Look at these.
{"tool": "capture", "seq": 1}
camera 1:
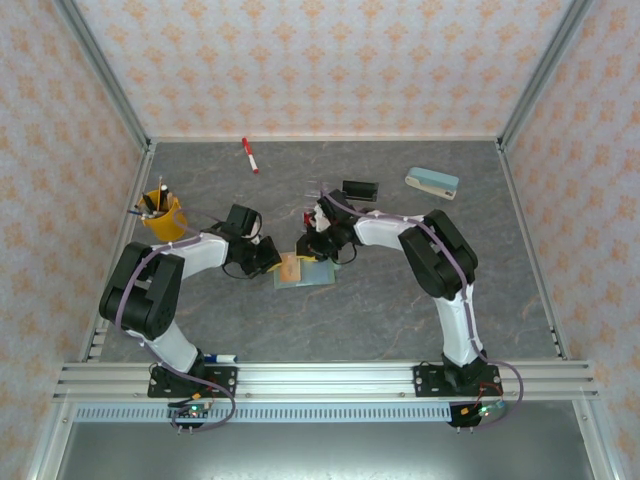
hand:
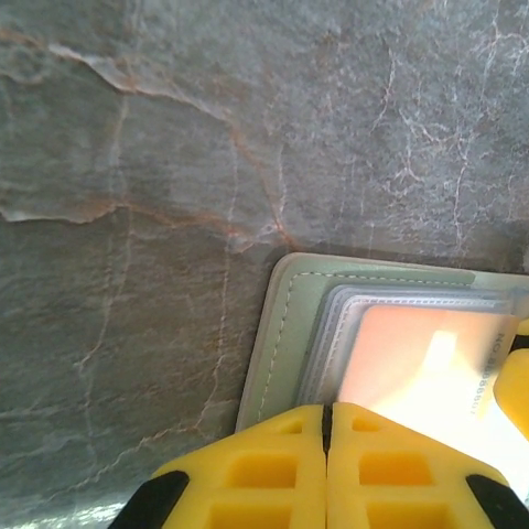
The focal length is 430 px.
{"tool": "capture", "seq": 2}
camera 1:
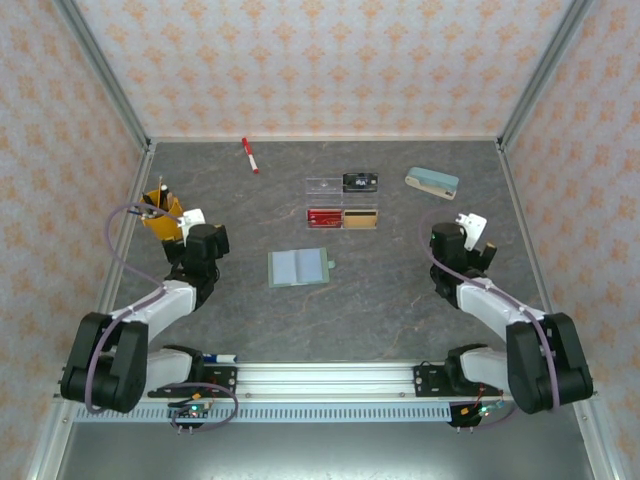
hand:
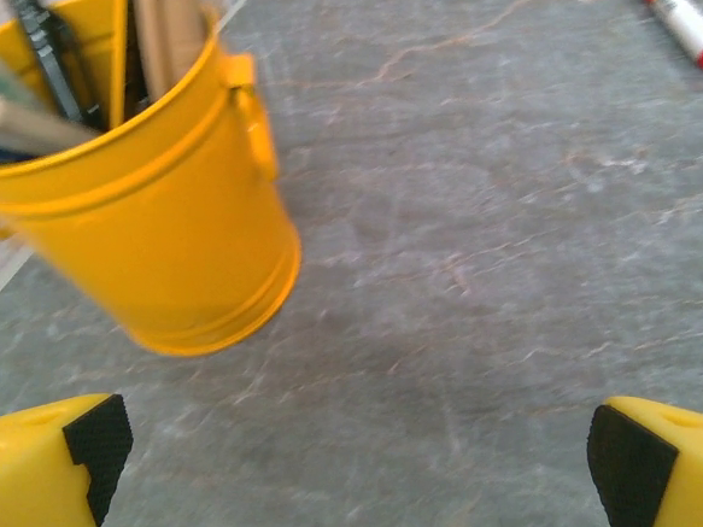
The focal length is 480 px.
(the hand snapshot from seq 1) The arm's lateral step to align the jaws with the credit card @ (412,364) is 2.2 centimeters right.
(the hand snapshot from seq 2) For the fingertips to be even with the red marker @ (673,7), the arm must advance 26.0 centimeters.
